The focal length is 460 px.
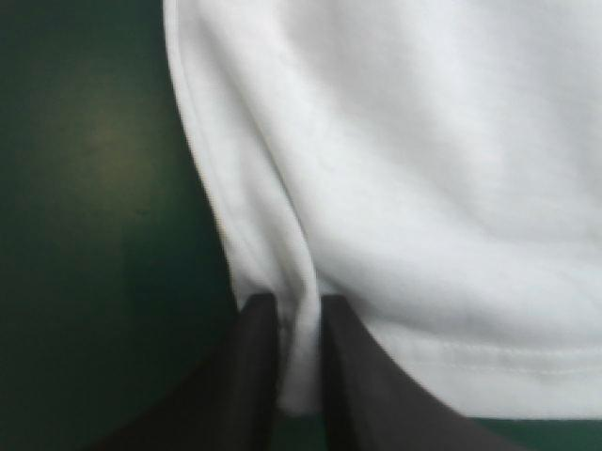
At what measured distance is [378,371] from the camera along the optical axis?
80mm

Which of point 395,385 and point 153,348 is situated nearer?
point 395,385

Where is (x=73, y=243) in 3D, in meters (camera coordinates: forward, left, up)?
(0.115, 0.055, -0.010)

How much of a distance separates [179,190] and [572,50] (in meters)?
0.101

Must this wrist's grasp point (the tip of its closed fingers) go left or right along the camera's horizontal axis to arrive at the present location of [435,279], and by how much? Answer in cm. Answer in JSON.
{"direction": "right", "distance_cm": 3.1}

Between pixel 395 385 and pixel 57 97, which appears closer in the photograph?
pixel 395 385

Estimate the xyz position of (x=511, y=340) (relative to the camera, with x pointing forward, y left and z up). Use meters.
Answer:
(0.116, -0.053, -0.034)

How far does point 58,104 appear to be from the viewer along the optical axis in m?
0.108

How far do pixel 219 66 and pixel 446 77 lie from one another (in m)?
0.055

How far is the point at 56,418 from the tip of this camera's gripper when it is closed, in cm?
7.1

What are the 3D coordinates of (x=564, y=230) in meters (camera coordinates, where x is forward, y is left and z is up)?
(0.118, -0.067, -0.007)

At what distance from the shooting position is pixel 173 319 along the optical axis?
0.118m

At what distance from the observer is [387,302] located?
0.111 m

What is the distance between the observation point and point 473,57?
116mm

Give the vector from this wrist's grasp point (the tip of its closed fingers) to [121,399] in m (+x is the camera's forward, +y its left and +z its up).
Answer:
(0.002, 0.047, -0.020)

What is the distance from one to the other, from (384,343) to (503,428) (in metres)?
0.041

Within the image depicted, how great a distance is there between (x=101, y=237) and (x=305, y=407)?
65mm

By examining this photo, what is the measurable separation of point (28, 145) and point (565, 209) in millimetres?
131

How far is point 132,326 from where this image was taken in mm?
119

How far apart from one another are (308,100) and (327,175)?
19mm

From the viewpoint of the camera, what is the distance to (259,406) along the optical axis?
78 mm

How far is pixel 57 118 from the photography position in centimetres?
10.8

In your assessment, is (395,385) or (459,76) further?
(459,76)

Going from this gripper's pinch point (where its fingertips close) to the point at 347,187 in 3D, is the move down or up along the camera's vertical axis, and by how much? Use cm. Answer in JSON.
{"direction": "up", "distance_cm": 3.5}

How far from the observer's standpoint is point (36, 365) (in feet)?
0.400
